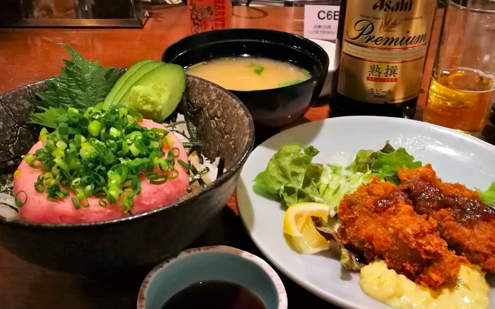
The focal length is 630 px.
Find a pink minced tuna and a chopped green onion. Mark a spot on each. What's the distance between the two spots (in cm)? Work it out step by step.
Pink minced tuna: at (94, 210), depth ≈ 31.2 cm
Chopped green onion: at (102, 157), depth ≈ 32.2 cm
Offset in the image plane ≈ 2.6 cm
Depth offset = 32.2 − 31.2 = 1.0 cm
Total distance = √(offset in the image plane² + depth offset²) = √(2.6² + 1.0²) = 2.8 cm
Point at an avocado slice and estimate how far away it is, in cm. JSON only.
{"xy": [156, 92], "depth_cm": 39.5}
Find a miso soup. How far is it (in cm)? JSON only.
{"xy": [248, 73], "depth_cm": 48.9}
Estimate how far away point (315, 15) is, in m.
0.637
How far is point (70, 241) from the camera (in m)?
0.282
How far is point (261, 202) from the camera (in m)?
0.387
